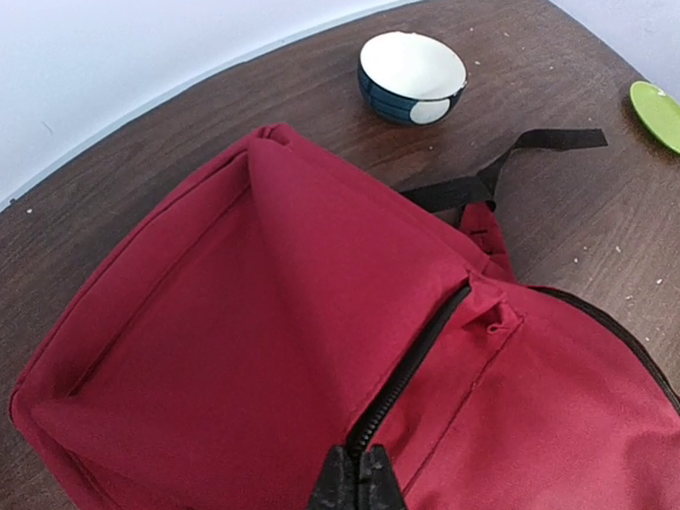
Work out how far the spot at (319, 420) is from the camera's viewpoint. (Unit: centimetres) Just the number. 18.0
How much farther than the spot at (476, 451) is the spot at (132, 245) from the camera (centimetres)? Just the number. 5.7
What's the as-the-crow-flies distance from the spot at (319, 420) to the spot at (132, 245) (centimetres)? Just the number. 16.8
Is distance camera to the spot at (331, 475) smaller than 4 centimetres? No.
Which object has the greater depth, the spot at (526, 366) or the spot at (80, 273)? spot at (80, 273)
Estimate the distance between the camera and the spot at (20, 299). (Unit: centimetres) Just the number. 31.0
